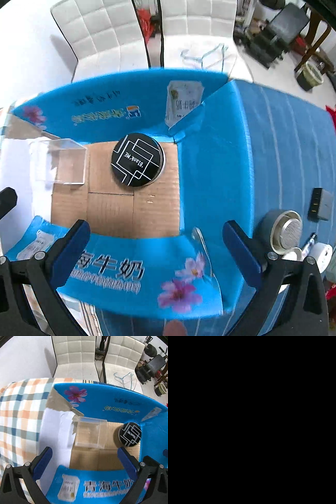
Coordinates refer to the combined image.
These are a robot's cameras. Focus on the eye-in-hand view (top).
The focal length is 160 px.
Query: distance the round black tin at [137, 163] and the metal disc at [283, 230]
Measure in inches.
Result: It comes to 8.9 inches.
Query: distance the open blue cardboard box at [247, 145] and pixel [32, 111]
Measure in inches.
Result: It comes to 10.9 inches.
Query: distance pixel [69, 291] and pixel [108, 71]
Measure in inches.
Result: It comes to 31.7 inches.
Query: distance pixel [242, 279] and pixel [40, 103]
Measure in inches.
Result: It comes to 12.4 inches.
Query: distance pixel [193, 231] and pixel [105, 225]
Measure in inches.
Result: It comes to 5.3 inches.
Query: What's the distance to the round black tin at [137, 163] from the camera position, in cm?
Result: Approximately 20.4 centimetres.
